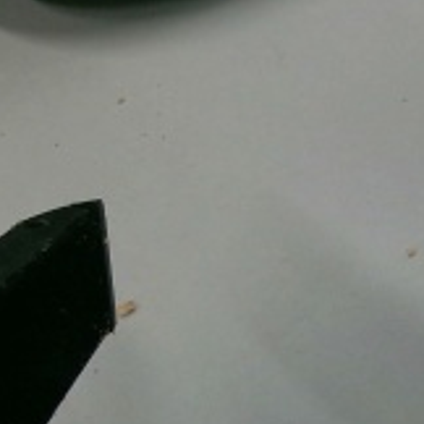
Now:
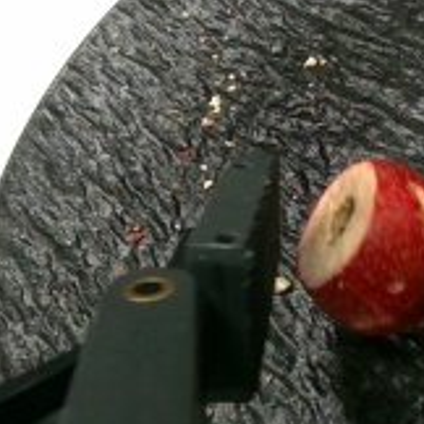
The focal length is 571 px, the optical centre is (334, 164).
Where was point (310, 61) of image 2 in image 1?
out of view
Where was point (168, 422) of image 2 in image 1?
on the gripper
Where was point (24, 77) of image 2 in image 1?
out of view
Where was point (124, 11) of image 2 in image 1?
out of view
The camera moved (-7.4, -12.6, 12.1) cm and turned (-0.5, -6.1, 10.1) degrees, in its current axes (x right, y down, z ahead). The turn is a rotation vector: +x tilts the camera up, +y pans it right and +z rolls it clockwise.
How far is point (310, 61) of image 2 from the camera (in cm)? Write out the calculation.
Same point in image 1: out of view, so can't triangulate
Depth by eye ≈ 15.7 cm
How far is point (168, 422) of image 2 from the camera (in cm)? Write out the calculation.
Same point in image 1: it moves with the camera, so can't triangulate
Depth by eye ≈ 4.8 cm
